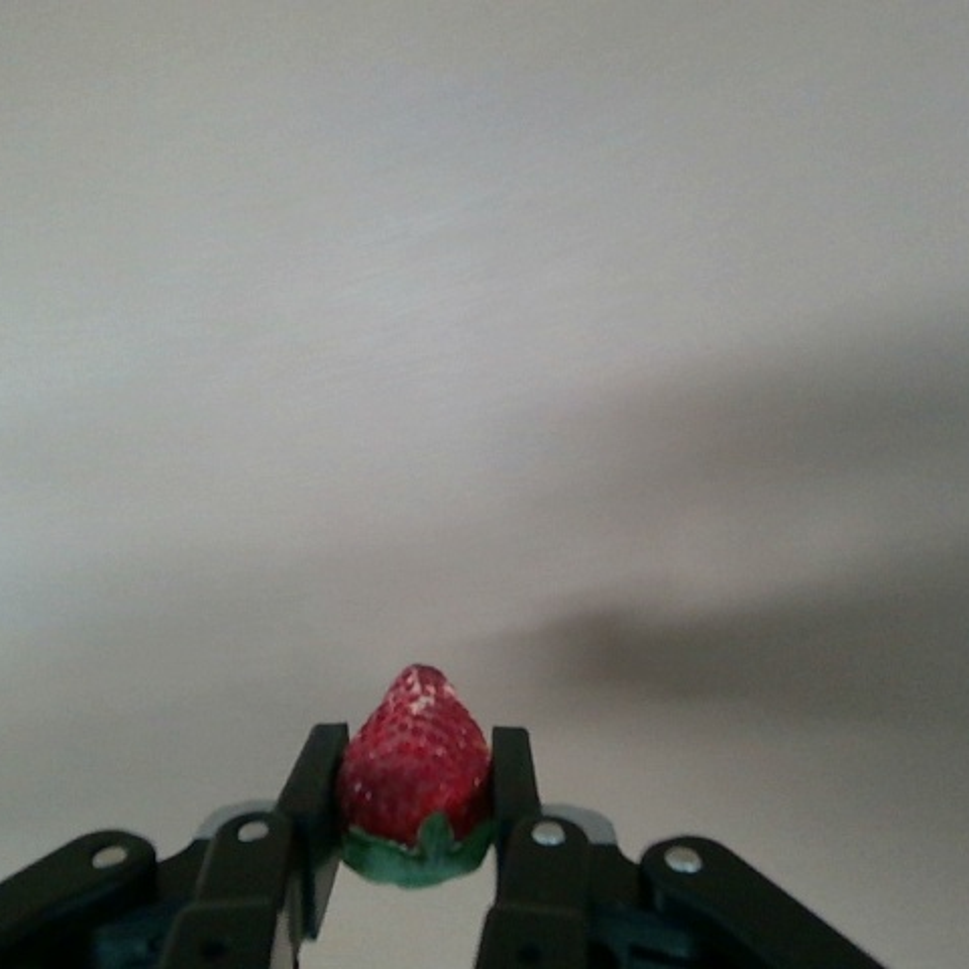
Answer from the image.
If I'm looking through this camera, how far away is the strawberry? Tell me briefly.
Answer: I'd estimate 13.7cm.
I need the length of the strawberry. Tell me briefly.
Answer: About 3.9cm, I think.
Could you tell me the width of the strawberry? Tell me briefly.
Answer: I'd say 2.7cm.
